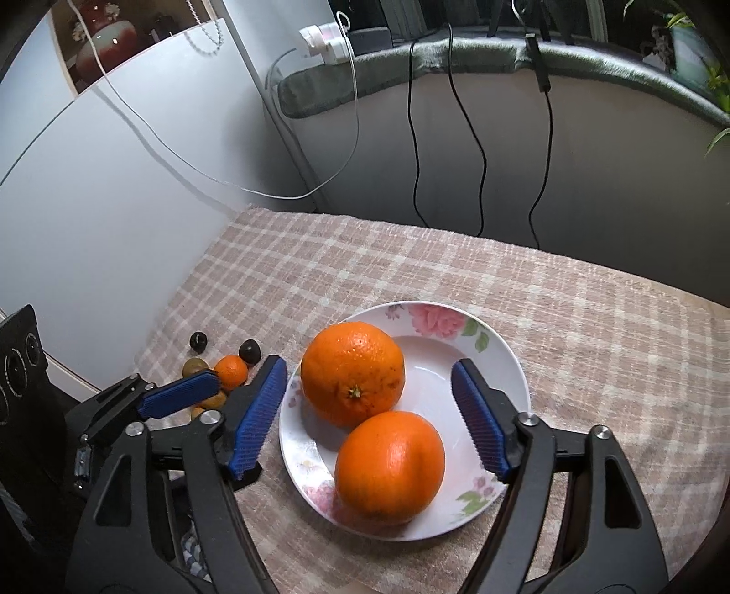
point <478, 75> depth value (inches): 9.5
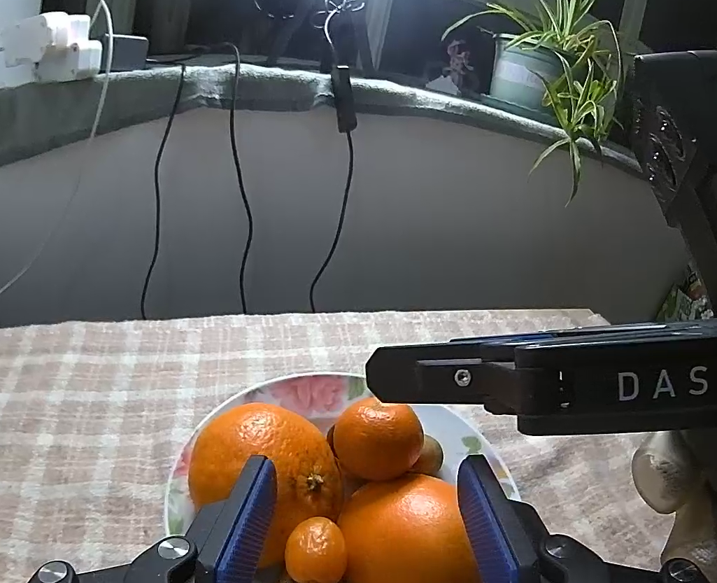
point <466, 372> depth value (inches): 4.4
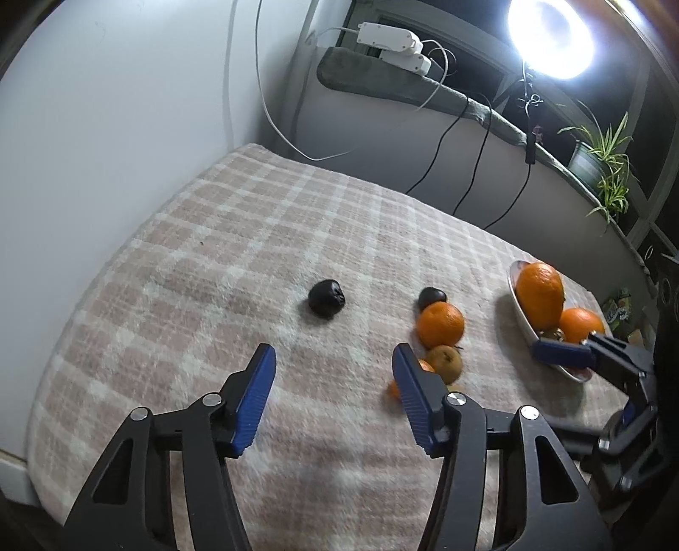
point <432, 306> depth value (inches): 7.3
